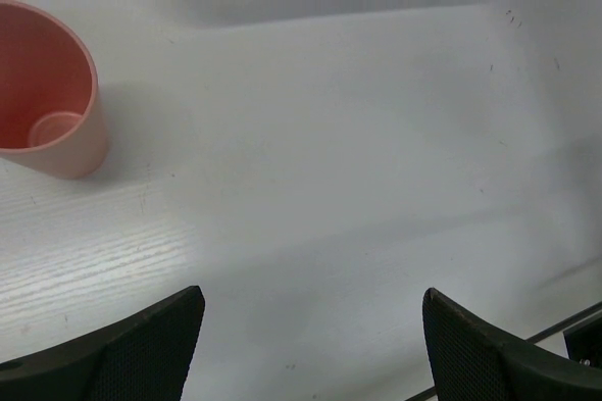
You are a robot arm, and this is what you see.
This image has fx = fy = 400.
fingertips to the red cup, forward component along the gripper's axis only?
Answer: 21.3 cm
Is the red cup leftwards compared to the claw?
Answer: yes
